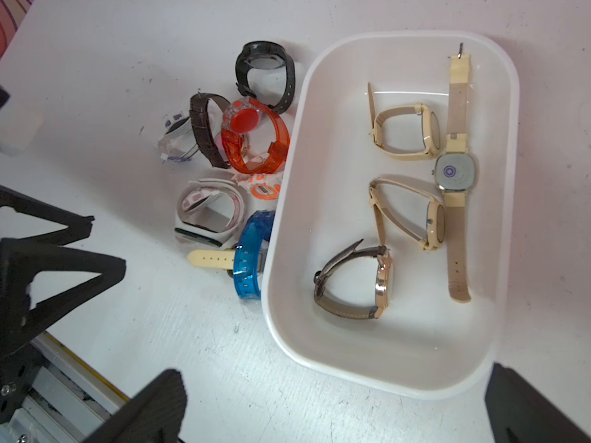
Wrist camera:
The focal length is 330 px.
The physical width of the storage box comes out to 17.0 cm.
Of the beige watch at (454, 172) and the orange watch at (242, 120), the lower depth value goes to the beige watch.
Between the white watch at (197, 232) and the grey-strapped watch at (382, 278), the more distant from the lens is the white watch.
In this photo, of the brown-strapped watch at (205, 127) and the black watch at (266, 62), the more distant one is the black watch.
